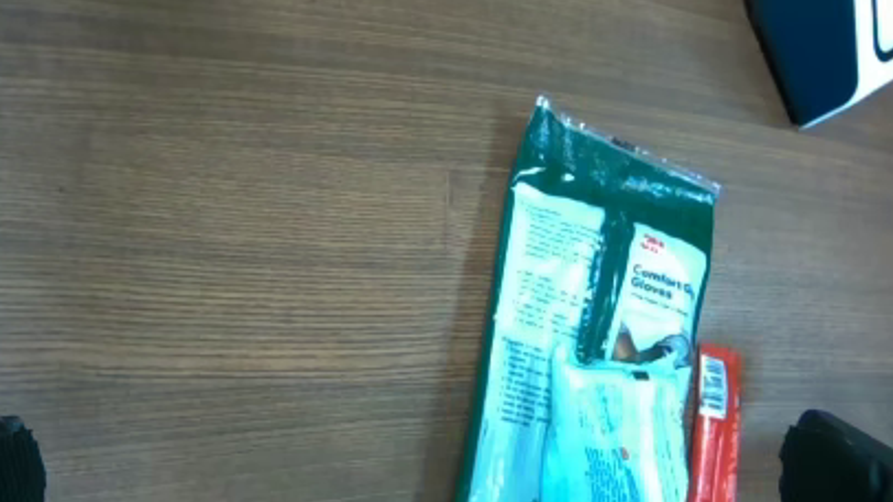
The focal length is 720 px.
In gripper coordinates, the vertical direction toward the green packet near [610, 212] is down.
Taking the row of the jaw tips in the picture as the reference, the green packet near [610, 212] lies above it.
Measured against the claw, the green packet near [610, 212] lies right.
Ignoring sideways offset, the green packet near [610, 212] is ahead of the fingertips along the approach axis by 10 inches.
